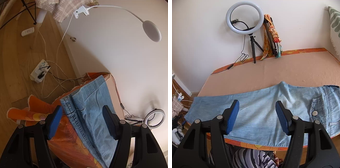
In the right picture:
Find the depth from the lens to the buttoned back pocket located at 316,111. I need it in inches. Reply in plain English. The distance between the lens and the buttoned back pocket located at 316,111 is 7.9 inches.
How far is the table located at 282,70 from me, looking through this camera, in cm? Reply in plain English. The camera sees the table located at 282,70 at a depth of 44.2 centimetres.
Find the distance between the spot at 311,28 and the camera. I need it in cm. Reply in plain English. The spot at 311,28 lies at roughly 39.7 centimetres from the camera.
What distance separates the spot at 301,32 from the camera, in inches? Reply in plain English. The camera is separated from the spot at 301,32 by 17.8 inches.
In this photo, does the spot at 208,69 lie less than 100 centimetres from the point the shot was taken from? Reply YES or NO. YES
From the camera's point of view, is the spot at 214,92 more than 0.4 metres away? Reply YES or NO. YES
